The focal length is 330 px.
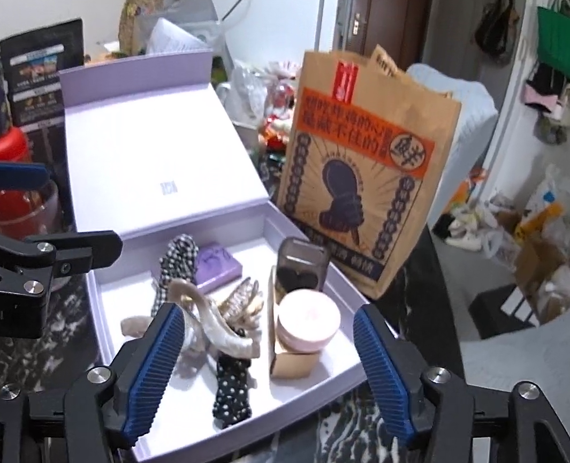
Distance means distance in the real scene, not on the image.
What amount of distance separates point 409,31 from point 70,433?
4.068 metres

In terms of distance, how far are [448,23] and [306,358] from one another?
3.469m

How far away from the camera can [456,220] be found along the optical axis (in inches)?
68.08

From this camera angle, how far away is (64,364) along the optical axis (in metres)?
0.245

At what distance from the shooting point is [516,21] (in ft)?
4.276

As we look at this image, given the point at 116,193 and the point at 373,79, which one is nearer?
the point at 373,79

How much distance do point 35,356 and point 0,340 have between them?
0.181 feet

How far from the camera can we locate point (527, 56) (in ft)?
4.030

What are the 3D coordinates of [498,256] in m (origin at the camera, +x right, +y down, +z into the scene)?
(1.225, 0.153, 1.607)

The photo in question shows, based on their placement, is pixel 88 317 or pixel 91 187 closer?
pixel 88 317

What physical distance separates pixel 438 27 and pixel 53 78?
3.659 metres

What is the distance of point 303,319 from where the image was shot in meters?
0.248

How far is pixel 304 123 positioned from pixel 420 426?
0.968 ft

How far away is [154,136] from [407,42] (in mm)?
3773

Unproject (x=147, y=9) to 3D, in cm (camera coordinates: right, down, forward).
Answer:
(-31.6, -51.9, 59.3)

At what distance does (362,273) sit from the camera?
0.356 meters

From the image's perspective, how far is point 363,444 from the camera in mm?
230

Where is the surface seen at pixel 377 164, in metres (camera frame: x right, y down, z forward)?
(0.086, -0.062, 0.293)

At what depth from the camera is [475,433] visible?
0.227 feet

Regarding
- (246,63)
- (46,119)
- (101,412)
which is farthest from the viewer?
(246,63)

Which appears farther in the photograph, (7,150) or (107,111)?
(107,111)

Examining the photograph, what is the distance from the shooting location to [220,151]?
39.9 cm

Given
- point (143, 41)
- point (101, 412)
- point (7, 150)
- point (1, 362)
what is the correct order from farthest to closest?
1. point (143, 41)
2. point (7, 150)
3. point (1, 362)
4. point (101, 412)
